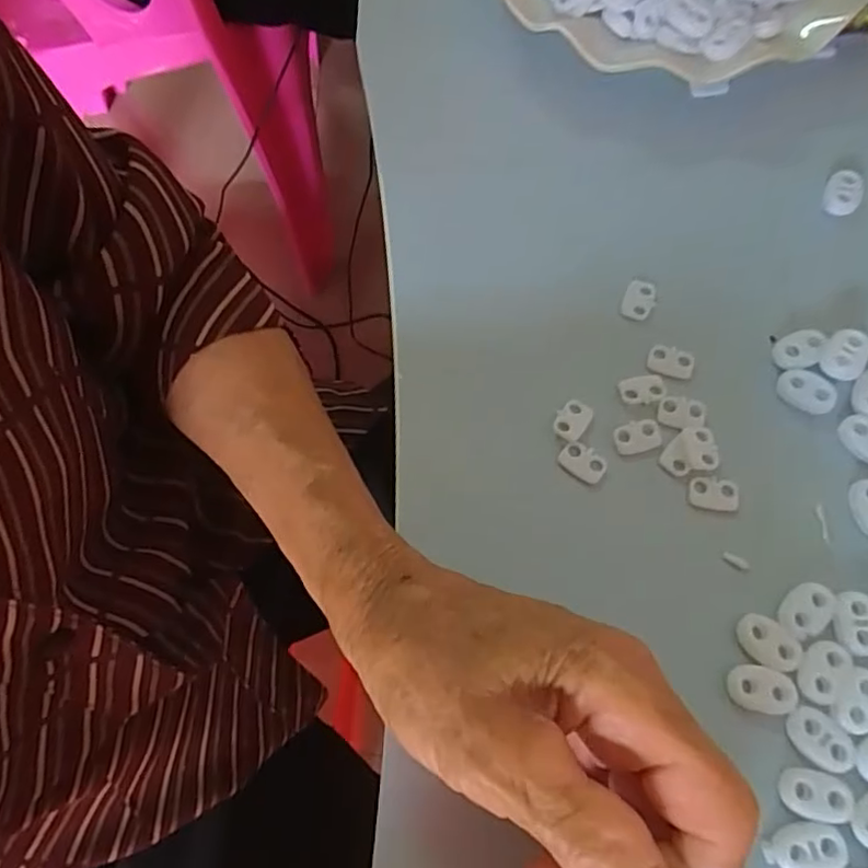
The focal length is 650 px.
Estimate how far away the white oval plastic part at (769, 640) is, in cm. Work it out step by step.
Edge pixels: (736, 628), (802, 659)
Physical span ≈ 2.6 cm
Apparent span = √((802 − 736)² + (659 − 628)²) = 73 px
Depth = focal length × physical span ÷ apparent span = 650 × 2.6 ÷ 73 = 23.2 cm
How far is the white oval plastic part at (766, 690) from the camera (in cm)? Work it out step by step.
Edge pixels: (726, 682), (798, 699)
Physical span ≈ 2.6 cm
Apparent span = √((798 − 726)² + (699 − 682)²) = 74 px
Depth = focal length × physical span ÷ apparent span = 650 × 2.6 ÷ 74 = 22.8 cm
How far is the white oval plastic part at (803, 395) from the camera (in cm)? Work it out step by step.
Edge pixels: (778, 376), (836, 407)
Physical span ≈ 2.6 cm
Apparent span = √((836 − 778)² + (407 − 376)²) = 66 px
Depth = focal length × physical span ÷ apparent span = 650 × 2.6 ÷ 66 = 25.6 cm
